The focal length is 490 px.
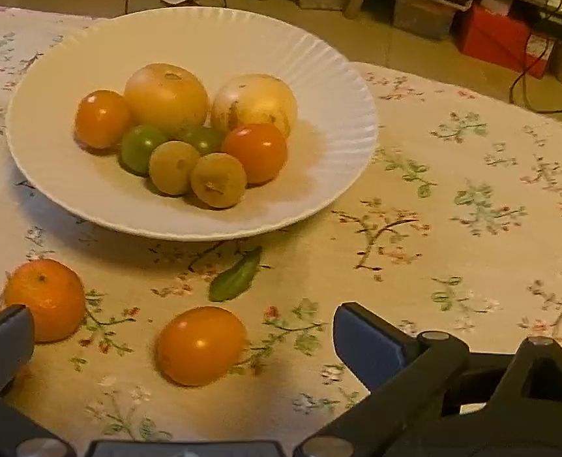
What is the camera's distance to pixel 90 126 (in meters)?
0.237

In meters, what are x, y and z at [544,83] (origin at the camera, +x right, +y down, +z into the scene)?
(0.653, -0.325, 1.010)

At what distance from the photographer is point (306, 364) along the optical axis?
20.7 cm

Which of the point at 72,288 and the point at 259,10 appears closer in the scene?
the point at 72,288

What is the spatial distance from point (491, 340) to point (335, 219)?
4.17 inches

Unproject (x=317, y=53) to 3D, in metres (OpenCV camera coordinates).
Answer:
(0.027, -0.114, 0.305)

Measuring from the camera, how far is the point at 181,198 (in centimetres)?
24.0

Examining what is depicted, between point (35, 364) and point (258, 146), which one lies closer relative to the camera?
point (35, 364)

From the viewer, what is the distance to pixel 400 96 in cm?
34.2

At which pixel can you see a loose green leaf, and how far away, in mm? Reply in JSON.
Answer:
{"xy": [237, 275], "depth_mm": 237}

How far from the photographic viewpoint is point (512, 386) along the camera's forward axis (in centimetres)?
7.4

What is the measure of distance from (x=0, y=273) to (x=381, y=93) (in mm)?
278

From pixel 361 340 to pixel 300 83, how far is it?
0.212m

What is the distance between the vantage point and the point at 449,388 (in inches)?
3.31

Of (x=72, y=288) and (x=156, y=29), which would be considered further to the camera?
(x=156, y=29)

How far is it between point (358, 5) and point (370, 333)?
1102mm

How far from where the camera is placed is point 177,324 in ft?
0.637

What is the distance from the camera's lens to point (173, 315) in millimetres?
222

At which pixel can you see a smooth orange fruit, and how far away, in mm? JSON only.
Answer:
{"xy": [201, 345], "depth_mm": 189}
